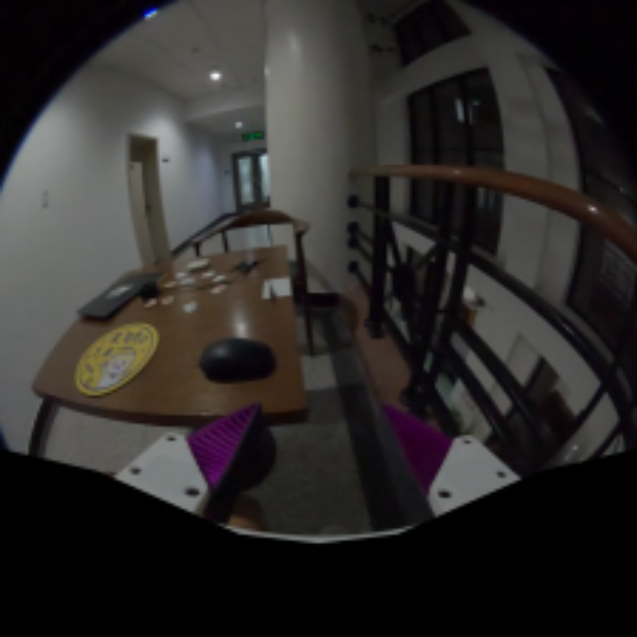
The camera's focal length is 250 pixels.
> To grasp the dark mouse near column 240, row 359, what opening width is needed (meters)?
0.059 meters
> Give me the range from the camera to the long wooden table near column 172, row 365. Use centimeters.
34.6 centimeters
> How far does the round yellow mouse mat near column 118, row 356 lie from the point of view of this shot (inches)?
13.9 inches
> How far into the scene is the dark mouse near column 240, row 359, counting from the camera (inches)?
12.8 inches
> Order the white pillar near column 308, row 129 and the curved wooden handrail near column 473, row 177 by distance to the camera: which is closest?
The curved wooden handrail
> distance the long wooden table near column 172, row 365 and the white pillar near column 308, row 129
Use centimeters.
162.0 centimeters
